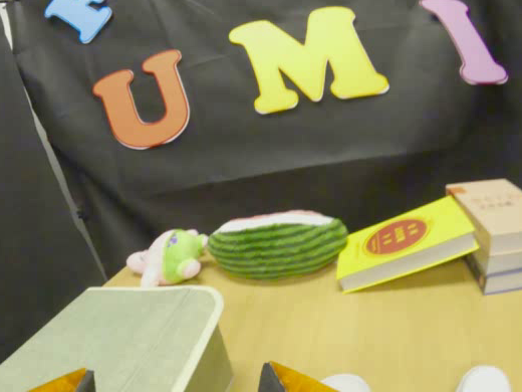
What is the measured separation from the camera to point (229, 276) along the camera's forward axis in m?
0.767

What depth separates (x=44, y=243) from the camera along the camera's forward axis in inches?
38.40

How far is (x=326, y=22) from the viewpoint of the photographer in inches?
27.88

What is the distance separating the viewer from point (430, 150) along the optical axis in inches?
29.49

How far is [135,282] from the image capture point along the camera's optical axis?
847mm

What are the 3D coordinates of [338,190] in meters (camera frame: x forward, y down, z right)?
(0.838, -0.021, 0.206)

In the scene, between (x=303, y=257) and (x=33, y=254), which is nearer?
(x=303, y=257)

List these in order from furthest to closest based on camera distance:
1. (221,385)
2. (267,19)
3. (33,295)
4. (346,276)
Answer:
(33,295) → (267,19) → (346,276) → (221,385)

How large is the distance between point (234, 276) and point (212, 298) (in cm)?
41.6

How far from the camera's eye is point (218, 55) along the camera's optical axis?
2.639 feet

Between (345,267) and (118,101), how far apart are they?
0.832 m

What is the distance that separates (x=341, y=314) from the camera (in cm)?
52.6

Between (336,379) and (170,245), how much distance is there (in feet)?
1.667

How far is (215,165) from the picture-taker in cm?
90.1

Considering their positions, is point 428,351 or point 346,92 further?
point 346,92

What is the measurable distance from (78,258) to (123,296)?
88.3 centimetres

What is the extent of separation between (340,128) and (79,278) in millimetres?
1098

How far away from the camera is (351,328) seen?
1.590 feet

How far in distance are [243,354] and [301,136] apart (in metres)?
0.602

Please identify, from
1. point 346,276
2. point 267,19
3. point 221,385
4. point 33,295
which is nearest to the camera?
point 221,385

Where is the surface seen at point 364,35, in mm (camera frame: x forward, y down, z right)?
(697, -472, 295)

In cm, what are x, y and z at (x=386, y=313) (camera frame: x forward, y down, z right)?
(50.2, 21.6, 23.1)

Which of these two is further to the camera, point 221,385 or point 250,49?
point 250,49
